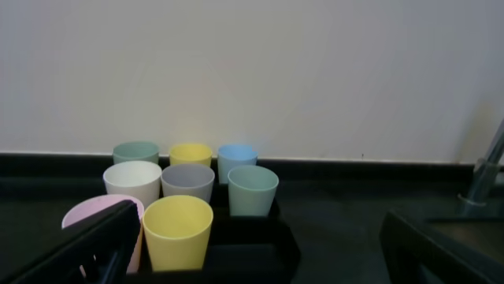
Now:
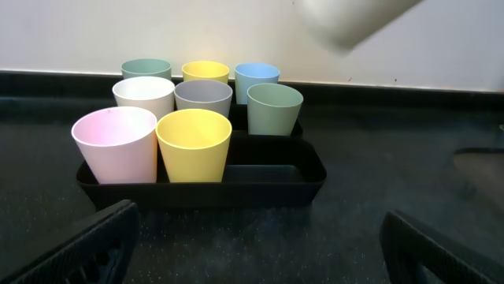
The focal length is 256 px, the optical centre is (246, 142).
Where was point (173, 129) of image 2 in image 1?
[159, 218]
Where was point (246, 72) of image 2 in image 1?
[227, 154]
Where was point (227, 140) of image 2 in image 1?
[208, 228]
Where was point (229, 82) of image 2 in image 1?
[212, 163]
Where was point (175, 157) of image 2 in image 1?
[159, 247]
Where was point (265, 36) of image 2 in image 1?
[244, 121]
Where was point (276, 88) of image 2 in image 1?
[254, 172]
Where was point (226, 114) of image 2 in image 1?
[208, 198]
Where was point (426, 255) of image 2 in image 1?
on the gripper
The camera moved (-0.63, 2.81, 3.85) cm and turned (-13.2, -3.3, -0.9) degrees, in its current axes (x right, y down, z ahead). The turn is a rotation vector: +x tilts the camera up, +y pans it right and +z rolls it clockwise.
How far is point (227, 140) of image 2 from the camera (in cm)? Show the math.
In image 1: (208, 228)
Lens distortion: small
Without the rotation = (208, 228) rotated by (13.2, 3.3, 0.9) degrees = (224, 165)
Shift in y = 165 - 140 = 25 px
Pixels from centre = 165 - 142 = 23 px
Depth = (focal length * move down - pixels from centre * move ahead) / shift = (256 * 2.81 - 23 * 3.85) / 25 = (719.36 - 88.55) / 25 = 630.81 / 25 = 25.2 cm
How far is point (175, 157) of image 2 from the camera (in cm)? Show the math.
In image 1: (159, 247)
Lens distortion: small
Without the rotation = (159, 247) rotated by (13.2, 3.3, 0.9) degrees = (179, 181)
Shift in y = 181 - 157 = 24 px
Pixels from centre = 181 - 142 = 39 px
Depth = (focal length * move down - pixels from centre * move ahead) / shift = (256 * 2.81 - 39 * 3.85) / 24 = (719.36 - 150.15) / 24 = 569.21 / 24 = 23.7 cm
